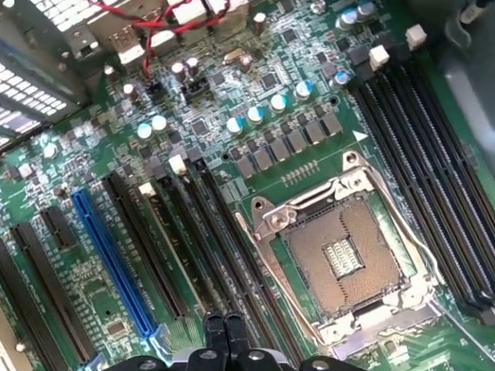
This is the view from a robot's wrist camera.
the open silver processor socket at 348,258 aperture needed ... 7.7 cm.
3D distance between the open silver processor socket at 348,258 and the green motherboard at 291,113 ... 8.7 cm.
